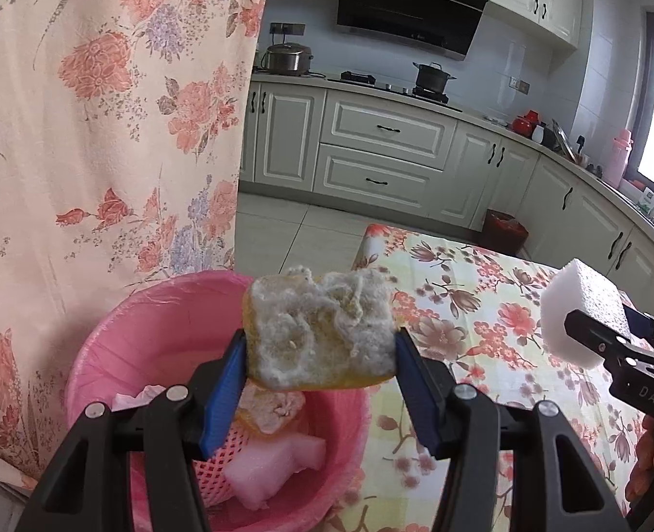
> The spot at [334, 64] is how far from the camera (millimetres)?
1713 mm
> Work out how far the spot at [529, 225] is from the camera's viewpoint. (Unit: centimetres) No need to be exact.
146 cm
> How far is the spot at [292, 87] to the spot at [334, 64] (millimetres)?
557 mm
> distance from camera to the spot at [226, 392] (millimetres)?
85 mm
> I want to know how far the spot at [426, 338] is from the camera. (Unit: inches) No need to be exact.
14 in
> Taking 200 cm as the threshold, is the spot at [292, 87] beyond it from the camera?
no
